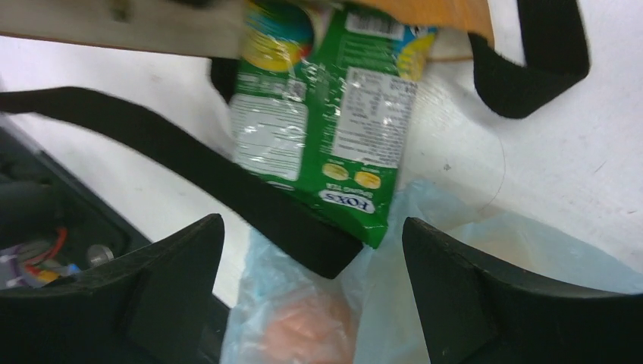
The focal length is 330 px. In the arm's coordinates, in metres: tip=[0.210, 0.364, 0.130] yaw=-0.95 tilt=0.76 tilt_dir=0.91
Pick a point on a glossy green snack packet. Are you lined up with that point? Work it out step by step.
Glossy green snack packet: at (326, 136)
Spot straight below the gripper: (349, 187)
Offset right in the image ≈ -0.015 m
Offset up in the image ≈ 0.037 m
Image right, in the arm's axes = (cos(yaw), sin(yaw)) = (cos(-0.95), sin(-0.95)) = (0.582, -0.813)
Image up, in the arm's axes = (-sin(yaw), cos(yaw)) = (0.813, 0.582)
Move = offset right × image right + offset up × image up = -0.015 × (0.582, -0.813) + 0.037 × (0.813, 0.582) = (0.021, 0.034) m
New position = tip + move = (0.210, 0.364) + (0.021, 0.034) = (0.231, 0.398) m
Distance to move = √(0.021² + 0.034²) = 0.040 m
Lined up (within 0.02 m)? 0.040 ≥ 0.02, so no
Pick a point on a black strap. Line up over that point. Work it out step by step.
Black strap: at (189, 174)
Spot straight below the gripper: (349, 187)
Offset right in the image ≈ -0.129 m
Offset up in the image ≈ 0.006 m
Image right, in the arm's axes = (cos(yaw), sin(yaw)) = (cos(-0.95), sin(-0.95)) = (0.582, -0.813)
Image up, in the arm's axes = (-sin(yaw), cos(yaw)) = (0.813, 0.582)
Move = offset right × image right + offset up × image up = -0.129 × (0.582, -0.813) + 0.006 × (0.813, 0.582) = (-0.070, 0.108) m
New position = tip + move = (0.210, 0.364) + (-0.070, 0.108) = (0.140, 0.472) m
Distance to move = √((-0.070)² + 0.108²) = 0.129 m
Lined up already (within 0.02 m)? 0.129 ≥ 0.02, so no
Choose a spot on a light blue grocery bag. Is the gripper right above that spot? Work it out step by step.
Light blue grocery bag: at (523, 241)
Spot straight below the gripper: (349, 187)
Offset right in the image ≈ 0.122 m
Offset up in the image ≈ -0.037 m
Image right, in the arm's axes = (cos(yaw), sin(yaw)) = (cos(-0.95), sin(-0.95)) = (0.582, -0.813)
Image up, in the arm's axes = (-sin(yaw), cos(yaw)) = (0.813, 0.582)
Move = offset right × image right + offset up × image up = 0.122 × (0.582, -0.813) + (-0.037) × (0.813, 0.582) = (0.041, -0.121) m
New position = tip + move = (0.210, 0.364) + (0.041, -0.121) = (0.251, 0.243) m
Distance to move = √(0.041² + (-0.121)²) = 0.128 m
Lined up (within 0.02 m)? 0.128 ≥ 0.02, so no
